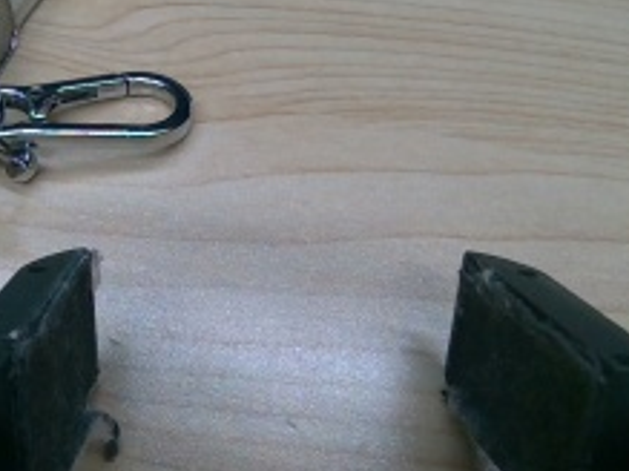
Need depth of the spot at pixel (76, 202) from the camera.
Maybe 120 mm.
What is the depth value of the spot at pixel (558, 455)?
Roughly 72 mm.
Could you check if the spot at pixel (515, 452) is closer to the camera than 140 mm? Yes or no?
yes
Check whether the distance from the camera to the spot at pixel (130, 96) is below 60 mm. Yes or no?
no
